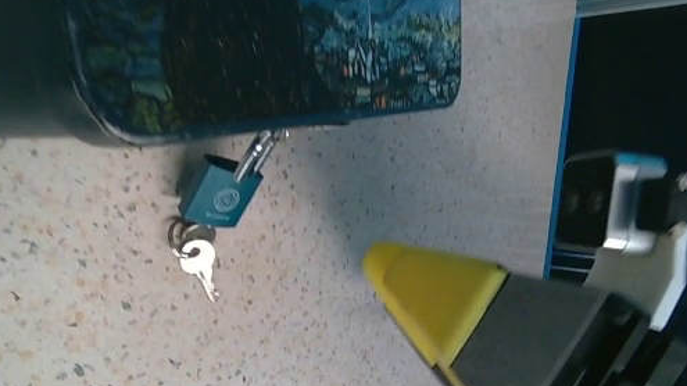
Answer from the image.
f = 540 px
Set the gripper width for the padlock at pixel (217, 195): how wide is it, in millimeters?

I'd put it at 23 mm.

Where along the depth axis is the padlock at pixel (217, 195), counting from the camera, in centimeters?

It's roughly 19.7 cm from the lens.

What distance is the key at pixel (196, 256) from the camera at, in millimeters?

It's 211 mm away.

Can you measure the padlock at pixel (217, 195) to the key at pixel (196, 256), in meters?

Somewhere around 0.029 m.

